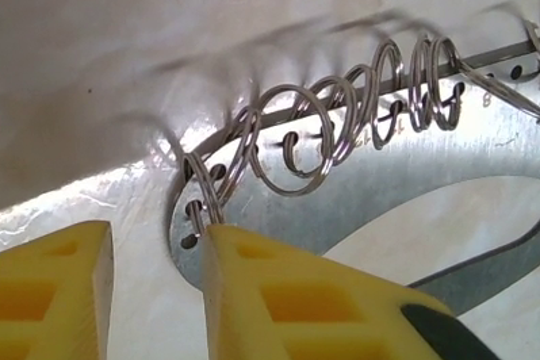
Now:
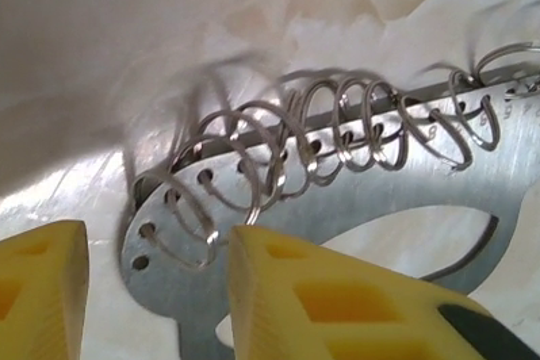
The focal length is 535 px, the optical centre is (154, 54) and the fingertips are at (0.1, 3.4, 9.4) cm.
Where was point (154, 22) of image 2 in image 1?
out of view
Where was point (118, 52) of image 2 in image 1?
[209, 1]
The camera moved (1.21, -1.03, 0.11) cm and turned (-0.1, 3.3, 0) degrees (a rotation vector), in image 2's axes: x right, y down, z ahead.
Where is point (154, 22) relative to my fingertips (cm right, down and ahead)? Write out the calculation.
Same point in image 1: out of view, so can't triangulate
Estimated depth ≈ 10.9 cm
Right of the camera = (x − centre x) × depth ÷ focal length = (154 − 154) × 10.9 ÷ 535 = 0.0 cm
Down from the camera = (y − centre y) × depth ÷ focal length = (22 − 54) × 10.9 ÷ 535 = -0.7 cm
Offset = (right, down, depth) − fingertips = (0.0, -0.7, 10.9) − (0.1, 3.4, 9.4) = (-0.1, -4.1, 1.5) cm
Between the fingers? no
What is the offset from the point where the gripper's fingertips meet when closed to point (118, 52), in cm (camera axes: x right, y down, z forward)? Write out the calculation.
Same point in image 1: (209, 1)
Lens distortion: small
Without the rotation = (209, 1) rotated by (0.1, -3.3, 0) degrees = (178, 0)
Shift in x = 178 − 118 = 60 px
Pixels from centre = 178 − 154 = 24 px
Depth = (focal length × move right − pixels from centre × move ahead) ÷ shift = (535 × 1.21 − 24 × 0.11) ÷ 60 = (647.35 − 2.64) ÷ 60 = 644.71 ÷ 60 = 10.7 cm
Right of the camera = (x − centre x) × depth ÷ focal length = (118 − 154) × 10.7 ÷ 535 = -0.7 cm
Down from the camera = (y − centre y) × depth ÷ focal length = (52 − 54) × 10.7 ÷ 535 = 0.0 cm
Offset = (right, down, depth) − fingertips = (-0.7, 0.0, 10.7) − (0.1, 3.4, 9.4) = (-0.8, -3.4, 1.3) cm
Between the fingers? no
